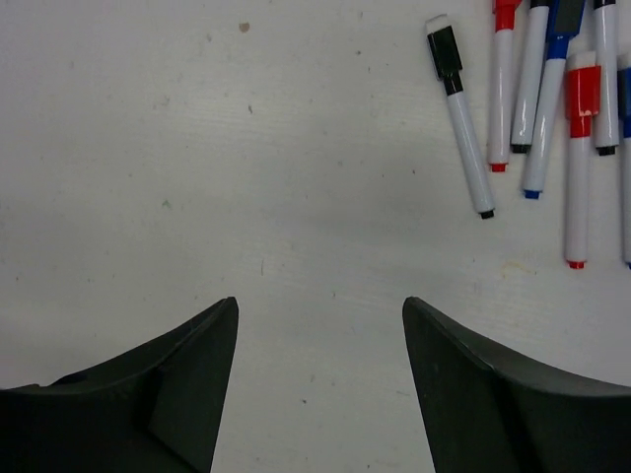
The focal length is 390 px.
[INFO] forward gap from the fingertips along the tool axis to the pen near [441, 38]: 5.0 inches
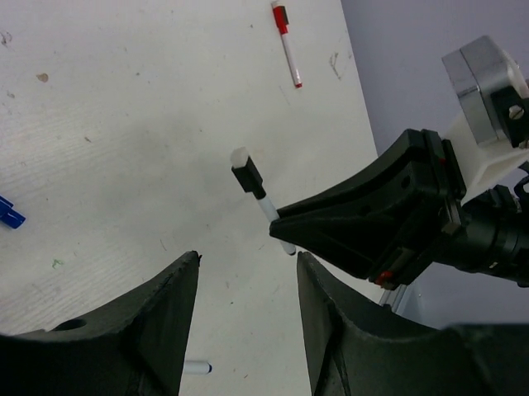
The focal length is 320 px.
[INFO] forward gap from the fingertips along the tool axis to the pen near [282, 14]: 14.8 inches
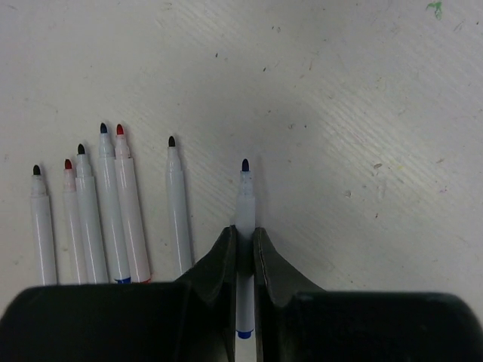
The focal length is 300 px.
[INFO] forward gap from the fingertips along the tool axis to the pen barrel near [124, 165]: 0.9 inches
